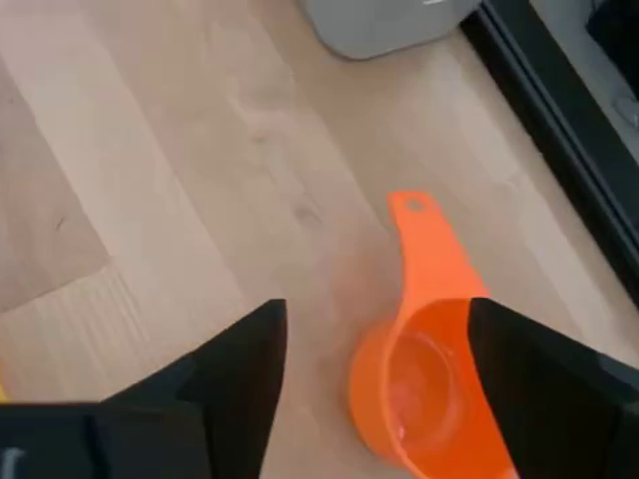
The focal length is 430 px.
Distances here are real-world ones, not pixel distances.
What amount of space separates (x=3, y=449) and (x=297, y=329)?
18.7 centimetres

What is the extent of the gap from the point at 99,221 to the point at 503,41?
0.992 ft

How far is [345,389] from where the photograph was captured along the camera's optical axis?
22.0cm

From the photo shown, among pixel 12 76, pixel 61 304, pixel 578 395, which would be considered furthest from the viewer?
pixel 12 76

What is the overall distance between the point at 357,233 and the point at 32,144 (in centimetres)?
16.7

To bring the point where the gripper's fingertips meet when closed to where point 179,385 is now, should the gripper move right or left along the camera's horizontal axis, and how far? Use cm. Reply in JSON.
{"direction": "left", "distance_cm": 3.5}

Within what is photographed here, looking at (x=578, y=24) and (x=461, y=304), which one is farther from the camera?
(x=578, y=24)

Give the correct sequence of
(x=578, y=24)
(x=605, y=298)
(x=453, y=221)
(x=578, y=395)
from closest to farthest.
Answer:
(x=578, y=395) → (x=453, y=221) → (x=605, y=298) → (x=578, y=24)

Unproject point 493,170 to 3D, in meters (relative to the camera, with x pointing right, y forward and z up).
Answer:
(0.125, 0.304, 0.049)

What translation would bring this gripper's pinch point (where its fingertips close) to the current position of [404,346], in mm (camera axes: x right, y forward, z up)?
(32, 127, -40)

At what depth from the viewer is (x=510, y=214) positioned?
0.297 metres

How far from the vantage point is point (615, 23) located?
6.227ft

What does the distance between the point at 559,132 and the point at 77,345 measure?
0.337m

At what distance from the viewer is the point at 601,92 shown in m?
1.887

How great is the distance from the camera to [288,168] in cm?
24.7

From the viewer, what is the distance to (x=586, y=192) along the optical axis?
12.35 inches

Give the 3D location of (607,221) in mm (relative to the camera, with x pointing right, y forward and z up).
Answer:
(214, 310, 13)

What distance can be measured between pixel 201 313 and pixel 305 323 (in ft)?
0.171

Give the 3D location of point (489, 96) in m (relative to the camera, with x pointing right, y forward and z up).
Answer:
(0.130, 0.325, 0.110)

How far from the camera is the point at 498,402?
89mm

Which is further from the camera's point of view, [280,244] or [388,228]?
[388,228]

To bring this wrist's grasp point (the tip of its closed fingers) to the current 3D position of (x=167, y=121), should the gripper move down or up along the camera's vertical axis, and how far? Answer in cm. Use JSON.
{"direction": "up", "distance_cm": 8.1}

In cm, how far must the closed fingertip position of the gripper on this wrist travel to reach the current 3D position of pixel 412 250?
9.7

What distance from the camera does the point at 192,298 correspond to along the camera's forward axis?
0.682 feet

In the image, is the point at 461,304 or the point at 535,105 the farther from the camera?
the point at 535,105

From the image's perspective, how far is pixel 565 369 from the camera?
0.067 meters

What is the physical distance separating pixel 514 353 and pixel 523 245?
23.6 centimetres
